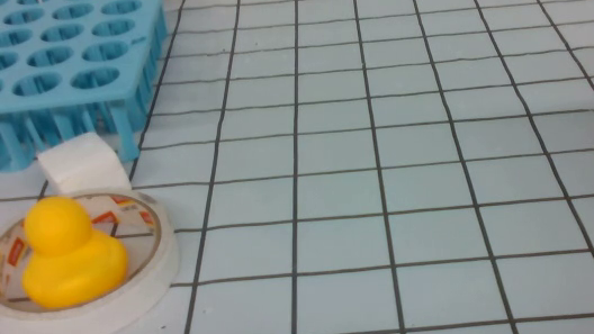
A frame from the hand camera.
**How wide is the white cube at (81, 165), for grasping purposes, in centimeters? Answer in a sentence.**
The white cube at (81, 165) measures 3.6 cm across.

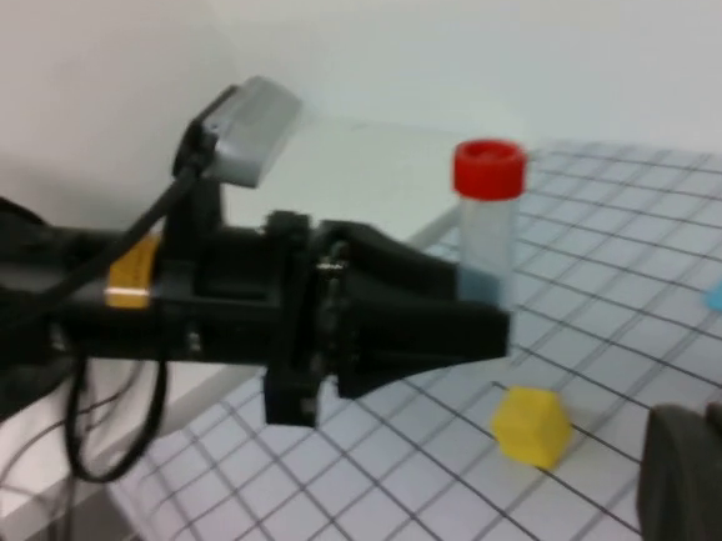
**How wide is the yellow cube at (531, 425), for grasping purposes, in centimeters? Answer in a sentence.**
The yellow cube at (531, 425) measures 5.1 cm across.

